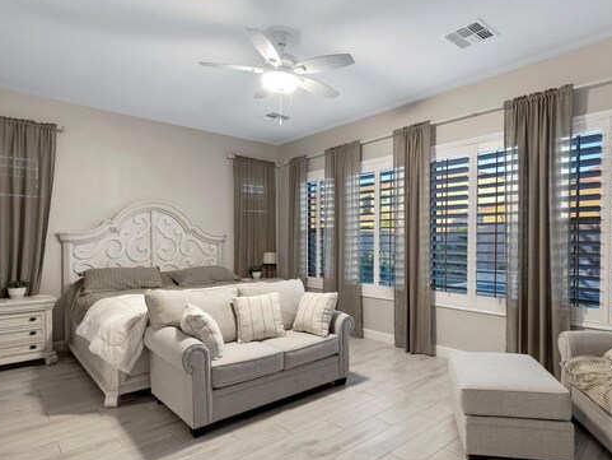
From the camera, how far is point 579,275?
2.97 metres

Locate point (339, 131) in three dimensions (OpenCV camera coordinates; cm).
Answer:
(49, -139, 534)

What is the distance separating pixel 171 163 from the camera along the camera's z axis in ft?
17.6

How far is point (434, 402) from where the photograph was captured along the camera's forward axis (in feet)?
9.61

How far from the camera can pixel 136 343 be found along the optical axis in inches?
119

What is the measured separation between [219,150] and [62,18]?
9.63 ft

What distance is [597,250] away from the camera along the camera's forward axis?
2.89 m

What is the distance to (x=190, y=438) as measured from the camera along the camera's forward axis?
8.25 feet

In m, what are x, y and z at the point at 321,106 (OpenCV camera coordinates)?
(0.20, -1.51, 4.62)

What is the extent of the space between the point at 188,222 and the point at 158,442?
3331mm

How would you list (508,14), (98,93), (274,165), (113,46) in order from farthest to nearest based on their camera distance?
1. (274,165)
2. (98,93)
3. (113,46)
4. (508,14)

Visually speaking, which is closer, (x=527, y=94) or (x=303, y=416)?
(x=303, y=416)

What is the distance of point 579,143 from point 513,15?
1203 mm

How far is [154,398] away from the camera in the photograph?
3177 millimetres

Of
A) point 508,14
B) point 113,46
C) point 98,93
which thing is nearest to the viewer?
point 508,14

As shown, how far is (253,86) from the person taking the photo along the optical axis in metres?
4.05

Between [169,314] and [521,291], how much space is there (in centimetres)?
297

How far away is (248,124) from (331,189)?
1.47m

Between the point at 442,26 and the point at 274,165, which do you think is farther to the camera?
the point at 274,165

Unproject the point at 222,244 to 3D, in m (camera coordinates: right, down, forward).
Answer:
(-1.23, 0.21, 5.72)

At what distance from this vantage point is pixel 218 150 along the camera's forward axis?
5797 mm

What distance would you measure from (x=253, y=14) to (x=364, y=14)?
0.80 metres

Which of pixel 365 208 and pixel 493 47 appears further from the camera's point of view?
pixel 365 208
